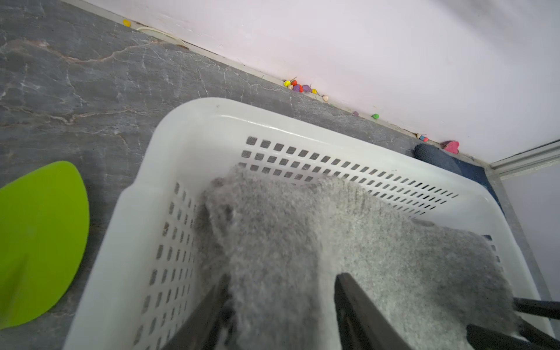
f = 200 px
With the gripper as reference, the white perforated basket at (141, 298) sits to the left.
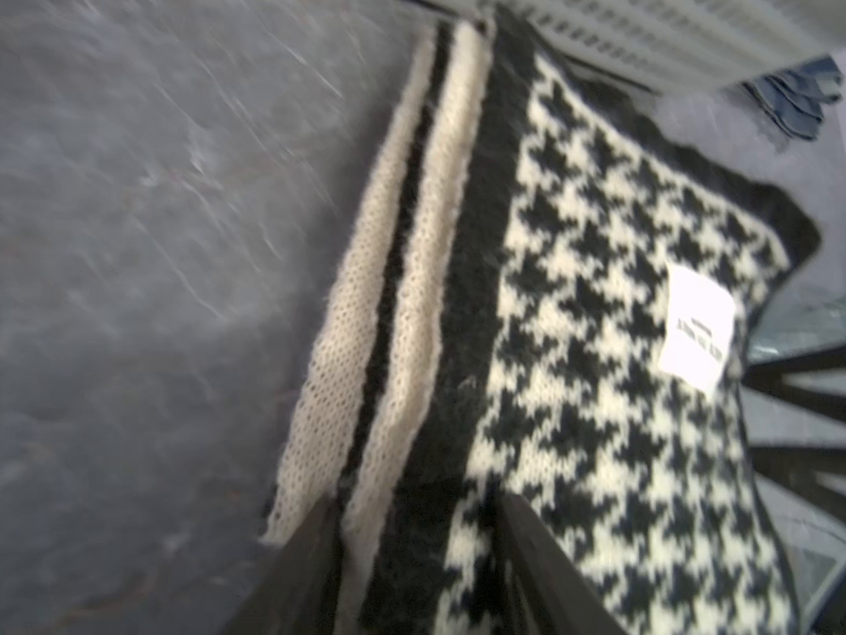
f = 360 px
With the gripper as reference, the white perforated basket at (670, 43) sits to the right.
